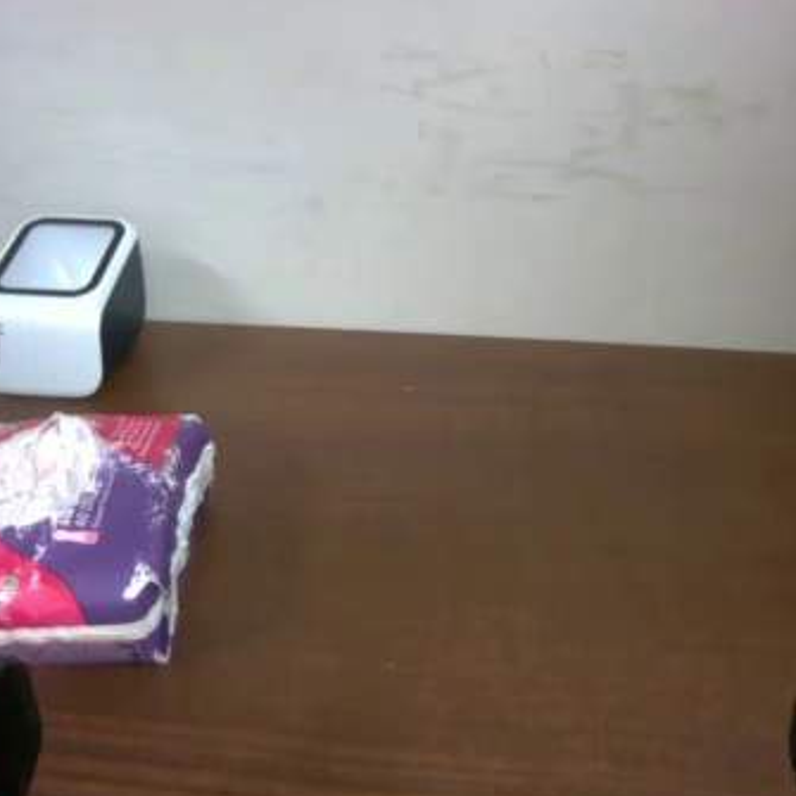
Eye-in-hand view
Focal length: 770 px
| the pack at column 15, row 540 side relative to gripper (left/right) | left |
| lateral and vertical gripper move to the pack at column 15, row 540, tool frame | 15.2 cm to the left, 9.2 cm down |
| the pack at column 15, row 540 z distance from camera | 29.2 cm |
